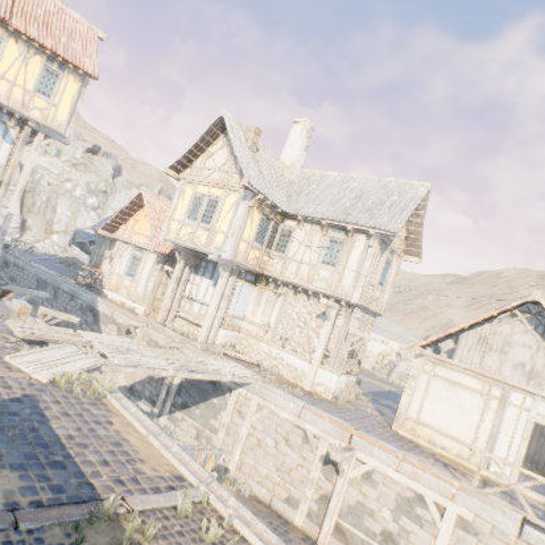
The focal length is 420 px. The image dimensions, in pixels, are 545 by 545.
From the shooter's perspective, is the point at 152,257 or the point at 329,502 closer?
the point at 329,502

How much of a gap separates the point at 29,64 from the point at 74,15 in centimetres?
457

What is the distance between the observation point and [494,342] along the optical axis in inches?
613

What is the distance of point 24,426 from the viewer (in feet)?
20.1

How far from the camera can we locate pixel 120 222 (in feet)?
75.6

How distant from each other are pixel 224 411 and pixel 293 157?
42.1 feet

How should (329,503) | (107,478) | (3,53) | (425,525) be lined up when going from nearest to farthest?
1. (107,478)
2. (425,525)
3. (329,503)
4. (3,53)

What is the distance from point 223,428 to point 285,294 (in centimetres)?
672

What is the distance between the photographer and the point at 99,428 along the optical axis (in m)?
7.09

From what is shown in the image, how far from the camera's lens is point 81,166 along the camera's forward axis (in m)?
54.0

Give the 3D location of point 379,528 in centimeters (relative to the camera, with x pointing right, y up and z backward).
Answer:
(289, -715, -1278)

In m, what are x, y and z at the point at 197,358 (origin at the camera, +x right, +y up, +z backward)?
(-2.75, -3.04, -15.04)

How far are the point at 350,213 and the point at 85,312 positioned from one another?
1389 centimetres

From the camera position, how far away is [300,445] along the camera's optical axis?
562 inches

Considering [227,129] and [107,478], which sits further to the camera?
[227,129]

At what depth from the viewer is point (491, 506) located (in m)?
11.8

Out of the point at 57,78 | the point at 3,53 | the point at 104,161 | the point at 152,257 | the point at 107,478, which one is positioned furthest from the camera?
the point at 104,161

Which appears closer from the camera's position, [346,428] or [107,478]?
[107,478]

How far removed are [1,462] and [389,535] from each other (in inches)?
437

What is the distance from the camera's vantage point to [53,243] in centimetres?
4658

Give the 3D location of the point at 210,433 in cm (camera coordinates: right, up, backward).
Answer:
(-239, -596, -1588)

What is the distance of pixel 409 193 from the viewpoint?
19.2 m

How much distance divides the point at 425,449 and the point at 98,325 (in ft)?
48.7
